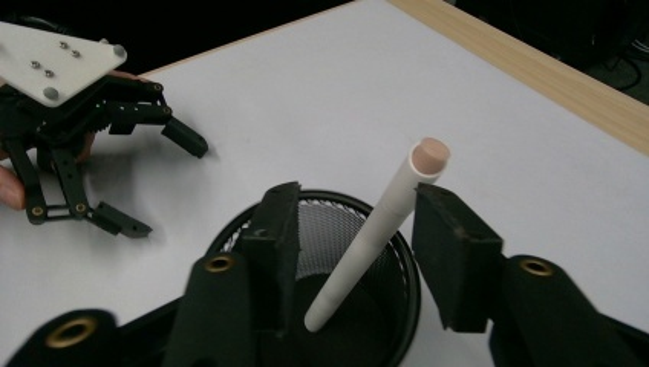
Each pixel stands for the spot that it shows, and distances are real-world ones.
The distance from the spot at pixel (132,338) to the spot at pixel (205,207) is 8.8 in.
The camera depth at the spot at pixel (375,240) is 4.9 in.
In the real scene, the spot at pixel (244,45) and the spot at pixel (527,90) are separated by 13.2 in, point to point.
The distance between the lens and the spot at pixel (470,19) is 19.0 in.
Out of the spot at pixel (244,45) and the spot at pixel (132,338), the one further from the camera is the spot at pixel (244,45).
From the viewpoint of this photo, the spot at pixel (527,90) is 13.5 in away.
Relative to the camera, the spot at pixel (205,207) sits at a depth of 10.9 in.
